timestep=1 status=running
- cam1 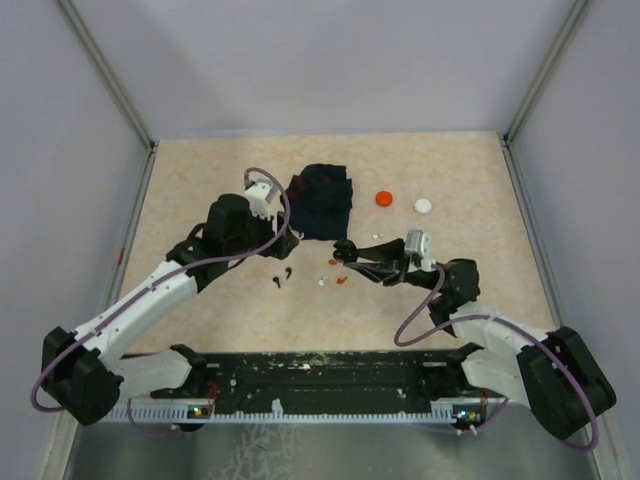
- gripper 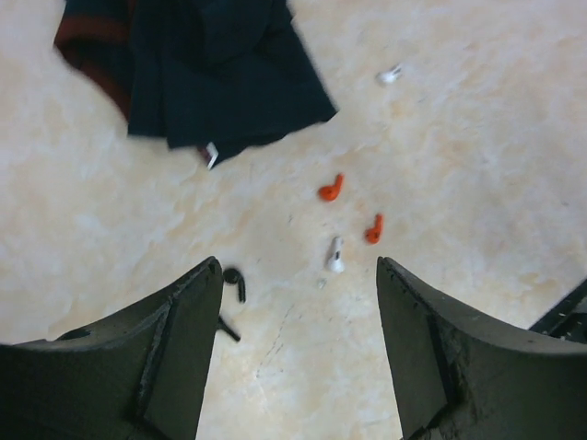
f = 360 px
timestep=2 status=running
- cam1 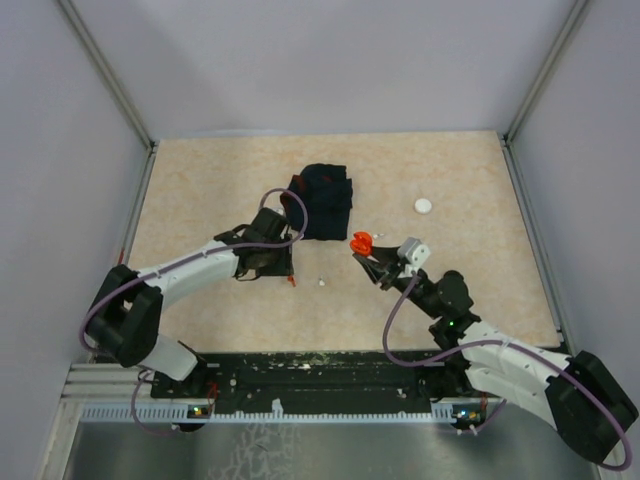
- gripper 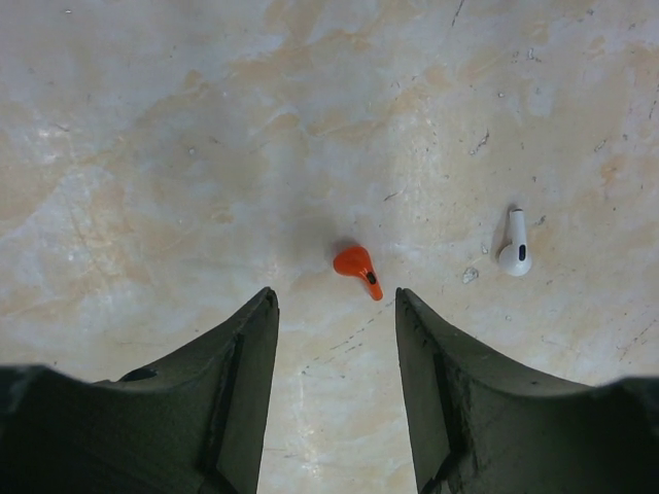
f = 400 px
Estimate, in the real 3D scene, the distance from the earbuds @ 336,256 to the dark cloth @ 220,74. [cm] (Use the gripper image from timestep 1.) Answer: 18.4 centimetres
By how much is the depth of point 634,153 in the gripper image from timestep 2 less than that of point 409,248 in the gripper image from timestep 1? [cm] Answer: 16.7 centimetres
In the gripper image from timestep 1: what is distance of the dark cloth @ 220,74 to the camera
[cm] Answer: 28.6 centimetres
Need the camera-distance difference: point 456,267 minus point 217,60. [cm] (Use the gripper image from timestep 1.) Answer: 9.1 centimetres
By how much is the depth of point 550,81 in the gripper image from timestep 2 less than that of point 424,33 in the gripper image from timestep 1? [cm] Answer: 22.7 centimetres
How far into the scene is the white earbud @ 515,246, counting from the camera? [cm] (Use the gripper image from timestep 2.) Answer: 18.8 centimetres
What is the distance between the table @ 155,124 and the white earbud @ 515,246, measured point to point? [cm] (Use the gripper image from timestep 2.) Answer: 16.3 centimetres
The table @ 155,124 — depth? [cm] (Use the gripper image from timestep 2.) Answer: 14.9 centimetres
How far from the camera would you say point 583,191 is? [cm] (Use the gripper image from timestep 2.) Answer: 19.5 centimetres
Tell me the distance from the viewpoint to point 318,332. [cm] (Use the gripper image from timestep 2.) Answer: 19.8 centimetres
